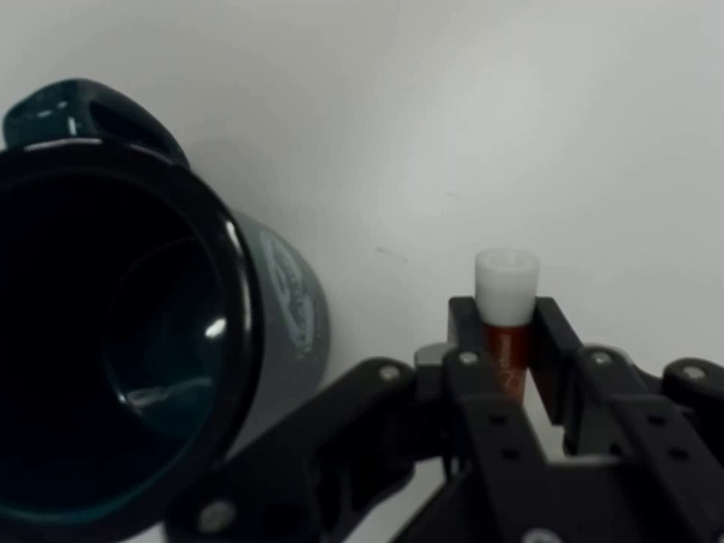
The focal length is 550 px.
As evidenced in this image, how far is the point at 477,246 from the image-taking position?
218mm

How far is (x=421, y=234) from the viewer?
0.222 m

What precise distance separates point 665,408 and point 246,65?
20.5cm

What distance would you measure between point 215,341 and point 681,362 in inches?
6.44

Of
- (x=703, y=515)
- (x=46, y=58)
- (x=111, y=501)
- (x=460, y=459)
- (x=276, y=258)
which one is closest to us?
(x=703, y=515)

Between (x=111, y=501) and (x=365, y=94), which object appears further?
(x=365, y=94)

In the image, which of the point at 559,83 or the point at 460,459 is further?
the point at 559,83

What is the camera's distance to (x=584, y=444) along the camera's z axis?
0.378ft

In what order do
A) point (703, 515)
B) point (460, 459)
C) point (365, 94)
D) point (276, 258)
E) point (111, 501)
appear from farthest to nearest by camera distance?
point (365, 94) → point (276, 258) → point (111, 501) → point (460, 459) → point (703, 515)

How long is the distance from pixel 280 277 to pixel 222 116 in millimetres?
102

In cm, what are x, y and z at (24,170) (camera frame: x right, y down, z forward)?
(-8.7, -2.6, 15.0)

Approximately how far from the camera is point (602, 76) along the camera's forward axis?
0.214m

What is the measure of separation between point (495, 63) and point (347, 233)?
91 millimetres

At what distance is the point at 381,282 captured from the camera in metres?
0.224

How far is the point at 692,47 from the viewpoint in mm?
209

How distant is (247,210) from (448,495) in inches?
6.75

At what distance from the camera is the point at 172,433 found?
0.213 meters

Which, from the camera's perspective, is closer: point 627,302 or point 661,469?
point 661,469

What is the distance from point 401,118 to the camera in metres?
0.226

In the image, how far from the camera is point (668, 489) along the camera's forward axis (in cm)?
7.5

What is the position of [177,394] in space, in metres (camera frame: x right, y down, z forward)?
(-0.071, 0.048, 0.218)

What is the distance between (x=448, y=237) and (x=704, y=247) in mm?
98

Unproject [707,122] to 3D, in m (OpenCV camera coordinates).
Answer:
(0.134, -0.058, 0.207)
